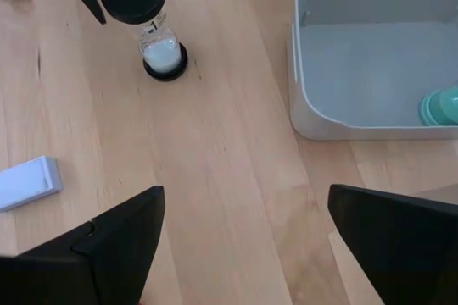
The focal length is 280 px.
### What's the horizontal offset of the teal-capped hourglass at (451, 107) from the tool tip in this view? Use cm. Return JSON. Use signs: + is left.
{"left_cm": -18.5}

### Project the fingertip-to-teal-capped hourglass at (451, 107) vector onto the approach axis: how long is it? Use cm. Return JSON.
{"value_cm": 13.9}

